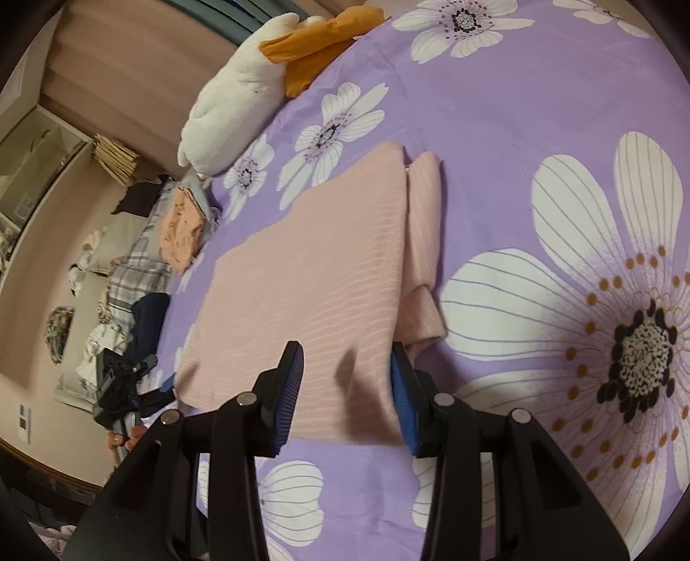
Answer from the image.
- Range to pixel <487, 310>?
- 12.3 cm.
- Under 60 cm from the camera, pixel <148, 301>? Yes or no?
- No.
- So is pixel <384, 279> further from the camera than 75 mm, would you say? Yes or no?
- Yes.
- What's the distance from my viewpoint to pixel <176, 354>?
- 50.1 cm.
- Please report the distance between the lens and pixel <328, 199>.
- 25.8 cm.
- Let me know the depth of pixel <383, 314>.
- 13.4 cm.
